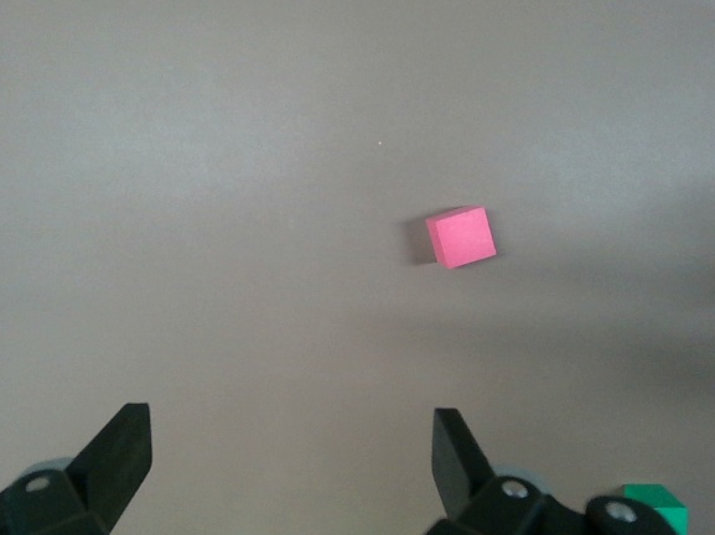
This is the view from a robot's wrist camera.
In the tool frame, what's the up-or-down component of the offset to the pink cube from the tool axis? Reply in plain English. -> In the wrist camera image, the vertical offset of the pink cube from the gripper's pointing line is 0.054 metres up.
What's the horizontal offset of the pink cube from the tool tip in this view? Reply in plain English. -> Lining my fingers up with the pink cube takes a sideways move of 0.172 metres to the right.
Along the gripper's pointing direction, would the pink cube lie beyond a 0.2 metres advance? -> Yep
